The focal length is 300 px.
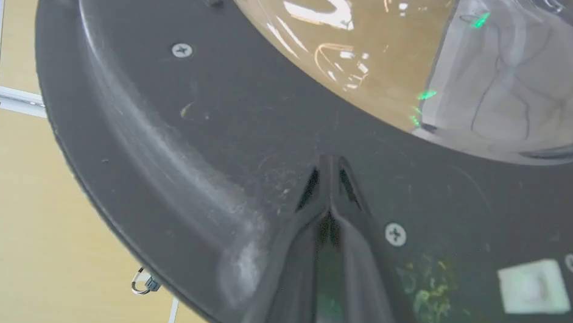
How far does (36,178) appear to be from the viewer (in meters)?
0.901

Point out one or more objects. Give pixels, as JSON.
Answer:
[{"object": "screw", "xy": [395, 234]}, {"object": "bulging glass bowl", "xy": [423, 22]}]

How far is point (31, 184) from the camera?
89.8 cm

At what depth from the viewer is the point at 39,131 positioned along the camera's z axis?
98.2 cm

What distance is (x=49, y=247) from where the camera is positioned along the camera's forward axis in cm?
89.4
